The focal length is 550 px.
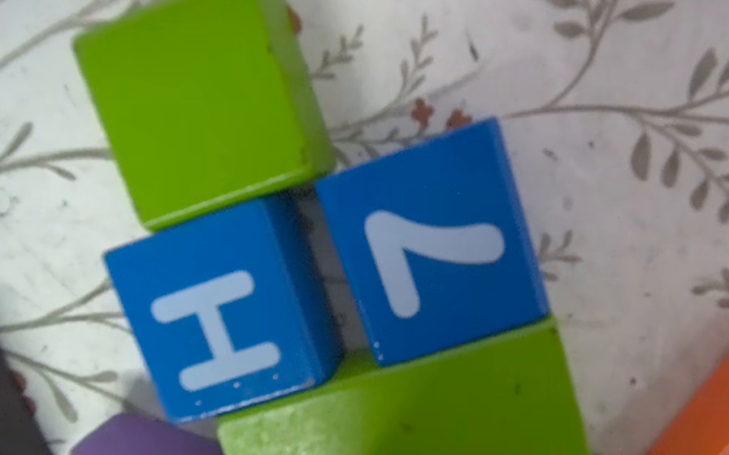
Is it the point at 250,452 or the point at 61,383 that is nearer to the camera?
the point at 250,452

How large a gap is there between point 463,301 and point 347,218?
0.021 metres

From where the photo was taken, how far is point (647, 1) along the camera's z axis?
0.086 meters

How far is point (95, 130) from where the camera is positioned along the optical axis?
0.109 meters

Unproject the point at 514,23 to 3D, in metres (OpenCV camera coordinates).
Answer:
(0.025, -0.031, 0.091)

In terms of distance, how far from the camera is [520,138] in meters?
0.093

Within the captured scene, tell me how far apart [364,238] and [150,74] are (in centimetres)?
3.9

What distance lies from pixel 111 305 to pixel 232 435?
3.9 centimetres

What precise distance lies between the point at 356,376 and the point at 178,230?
0.116ft

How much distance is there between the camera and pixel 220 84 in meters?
0.087

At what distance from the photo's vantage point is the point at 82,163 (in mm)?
110

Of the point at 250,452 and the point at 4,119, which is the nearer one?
the point at 250,452

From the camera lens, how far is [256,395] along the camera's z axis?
91 mm

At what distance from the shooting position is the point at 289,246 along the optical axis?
0.092 metres

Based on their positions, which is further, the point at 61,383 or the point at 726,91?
the point at 61,383

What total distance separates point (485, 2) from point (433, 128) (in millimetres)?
21

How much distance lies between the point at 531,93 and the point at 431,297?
0.037 m

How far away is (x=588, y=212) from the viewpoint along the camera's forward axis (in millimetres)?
92

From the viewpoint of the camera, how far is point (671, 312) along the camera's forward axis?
9.1 cm

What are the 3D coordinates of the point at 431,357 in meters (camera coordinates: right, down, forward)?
(0.011, 0.019, 0.084)

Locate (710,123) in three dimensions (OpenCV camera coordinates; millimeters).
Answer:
(58, -16, 86)
